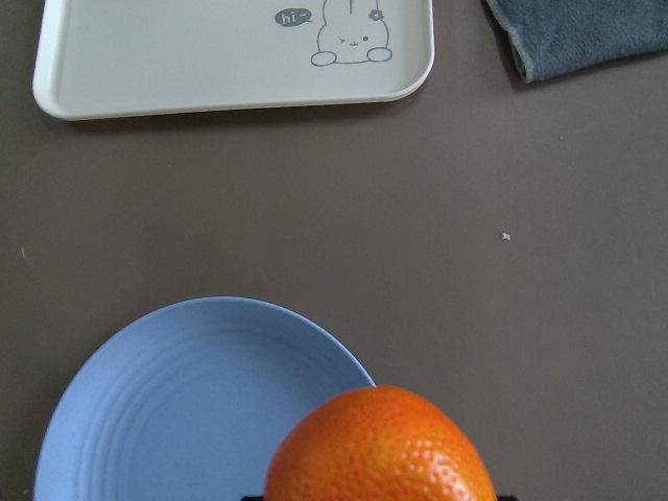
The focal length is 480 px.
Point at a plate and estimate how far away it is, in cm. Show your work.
Location: (119, 57)
Endpoints: (37, 60), (432, 60)
Size in pixels = 432 - 37 = 395 px
Actual size ≈ 30.9 cm
Distance = focal length * actual size / size in pixels = 480 * 30.9 / 395 = 37.5 cm
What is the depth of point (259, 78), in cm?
36.4
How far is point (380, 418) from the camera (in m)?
0.156
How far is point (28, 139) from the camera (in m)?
0.381
